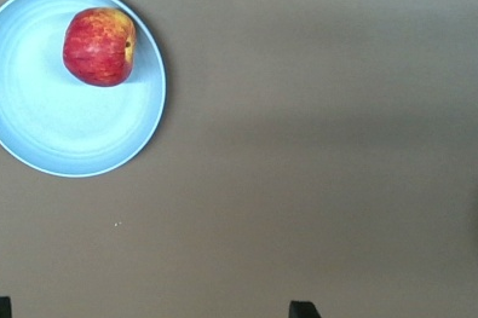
In three-dimensional space, how far apart are the apple at (x=99, y=41) and the blue plate at (x=70, y=127)?
=> 12.9 centimetres
Set the gripper width for the apple at (x=99, y=41): how wide is it?
=> 6.4 centimetres
I need to know which is nearer the camera, the blue plate or the apple at (x=99, y=41).
=> The apple
